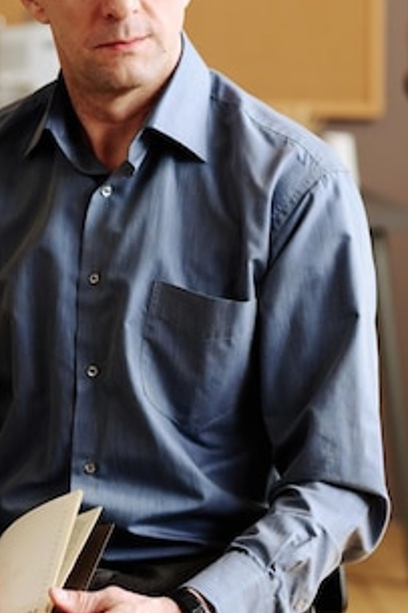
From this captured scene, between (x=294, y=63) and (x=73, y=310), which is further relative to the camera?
(x=294, y=63)

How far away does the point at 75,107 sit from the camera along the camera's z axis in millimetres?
1959

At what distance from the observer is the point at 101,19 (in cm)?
189

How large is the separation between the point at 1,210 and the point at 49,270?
116 mm

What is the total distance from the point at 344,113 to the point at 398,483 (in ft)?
2.69

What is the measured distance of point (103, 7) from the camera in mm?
1889

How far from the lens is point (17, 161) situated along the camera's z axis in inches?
78.8

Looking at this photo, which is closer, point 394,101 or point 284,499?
point 284,499

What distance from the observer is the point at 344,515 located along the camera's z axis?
5.93 ft

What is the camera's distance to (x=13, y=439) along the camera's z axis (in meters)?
1.93

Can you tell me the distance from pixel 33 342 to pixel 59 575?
14.0 inches

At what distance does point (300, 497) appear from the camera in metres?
1.79

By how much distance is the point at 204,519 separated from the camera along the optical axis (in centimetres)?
187

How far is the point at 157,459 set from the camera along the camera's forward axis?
1.85 metres

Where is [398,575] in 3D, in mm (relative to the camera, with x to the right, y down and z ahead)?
(412, 569, 3589)

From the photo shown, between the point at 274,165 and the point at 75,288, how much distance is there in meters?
0.26

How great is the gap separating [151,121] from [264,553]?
50cm

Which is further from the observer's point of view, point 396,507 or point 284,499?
point 396,507

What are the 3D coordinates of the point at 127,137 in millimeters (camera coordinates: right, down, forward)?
(-86, -190, 1939)

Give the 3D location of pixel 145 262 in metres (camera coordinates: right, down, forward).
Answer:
(-0.06, -0.05, 1.89)

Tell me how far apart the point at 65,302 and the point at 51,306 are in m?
0.02
